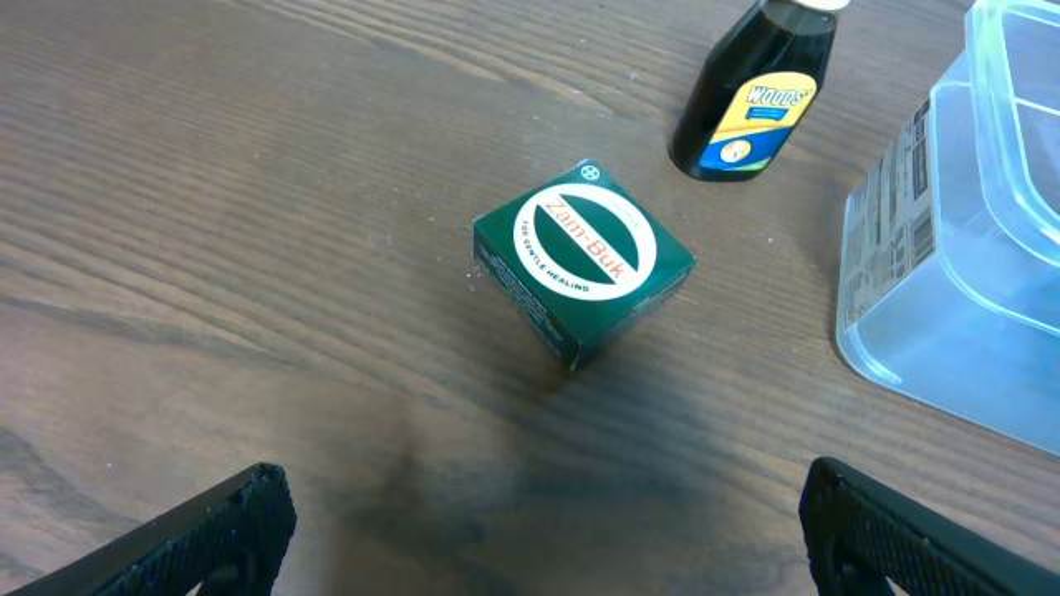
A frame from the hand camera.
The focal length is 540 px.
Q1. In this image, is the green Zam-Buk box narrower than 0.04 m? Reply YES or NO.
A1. NO.

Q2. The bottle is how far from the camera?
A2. Estimated at 0.222 m.

